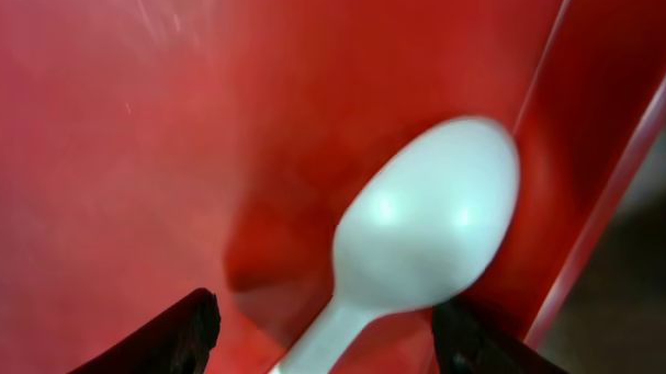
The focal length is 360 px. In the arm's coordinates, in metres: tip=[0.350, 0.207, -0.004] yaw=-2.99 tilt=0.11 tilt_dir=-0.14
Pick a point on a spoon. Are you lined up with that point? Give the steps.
Spoon: at (426, 221)
Spot straight below the gripper: (324, 297)
Offset right in the image: about 0.023 m
Offset up in the image: about 0.030 m
Image right, in the arm's axes = (cos(yaw), sin(yaw)) = (cos(-2.99), sin(-2.99)) = (-0.989, -0.151)
Image up, in the arm's axes = (-sin(yaw), cos(yaw)) = (0.151, -0.989)
Move = offset right * image right + offset up * image up = 0.023 * (-0.989, -0.151) + 0.030 * (0.151, -0.989) = (-0.018, -0.033) m
New position = tip + move = (0.350, 0.207) + (-0.018, -0.033) = (0.332, 0.174) m
Length of the move = sqrt((-0.018)^2 + (-0.033)^2) = 0.038 m
Lined up (within 0.02 m)? 0.038 >= 0.02, so no
